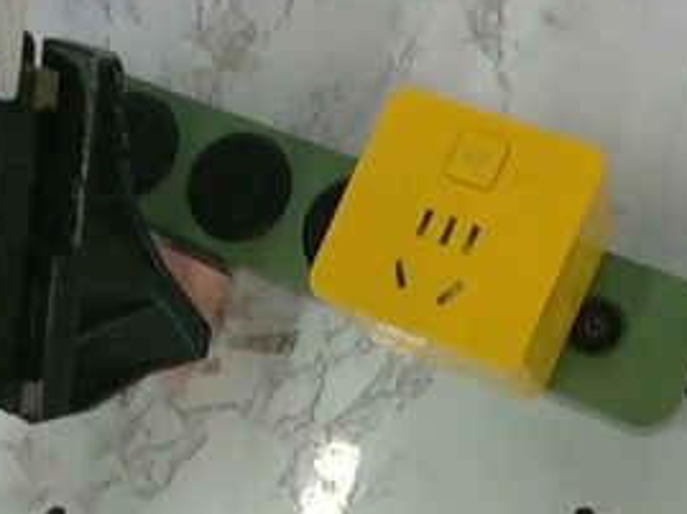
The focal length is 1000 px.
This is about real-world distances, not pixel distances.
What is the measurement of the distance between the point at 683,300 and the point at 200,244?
155 mm

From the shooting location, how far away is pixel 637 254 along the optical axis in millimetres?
328

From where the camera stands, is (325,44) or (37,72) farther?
(325,44)

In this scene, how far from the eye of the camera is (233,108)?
0.379 m

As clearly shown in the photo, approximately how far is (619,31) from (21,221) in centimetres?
20.8

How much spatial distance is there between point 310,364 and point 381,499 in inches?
2.11

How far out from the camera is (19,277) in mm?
253

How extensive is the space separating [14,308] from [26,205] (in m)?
0.026

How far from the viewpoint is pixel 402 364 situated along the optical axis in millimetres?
340

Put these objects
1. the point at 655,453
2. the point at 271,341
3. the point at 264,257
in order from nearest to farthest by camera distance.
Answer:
1. the point at 655,453
2. the point at 264,257
3. the point at 271,341

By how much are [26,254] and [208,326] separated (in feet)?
0.316

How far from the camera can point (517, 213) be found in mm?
248

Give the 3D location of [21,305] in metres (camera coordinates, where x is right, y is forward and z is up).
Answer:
(-0.082, 0.256, -0.013)

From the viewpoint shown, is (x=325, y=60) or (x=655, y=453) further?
(x=325, y=60)

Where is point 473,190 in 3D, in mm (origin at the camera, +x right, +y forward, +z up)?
(32, 253, 16)

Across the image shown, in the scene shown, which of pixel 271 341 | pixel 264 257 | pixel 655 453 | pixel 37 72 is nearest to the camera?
pixel 37 72

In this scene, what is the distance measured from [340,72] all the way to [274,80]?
25 mm

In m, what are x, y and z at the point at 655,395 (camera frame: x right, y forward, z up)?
(0.091, 0.290, -0.040)

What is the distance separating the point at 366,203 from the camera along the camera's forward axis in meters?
0.260

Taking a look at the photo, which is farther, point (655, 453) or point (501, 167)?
point (655, 453)

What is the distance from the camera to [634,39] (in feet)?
1.131

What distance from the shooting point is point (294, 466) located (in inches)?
13.44

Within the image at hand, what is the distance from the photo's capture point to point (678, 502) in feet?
1.006
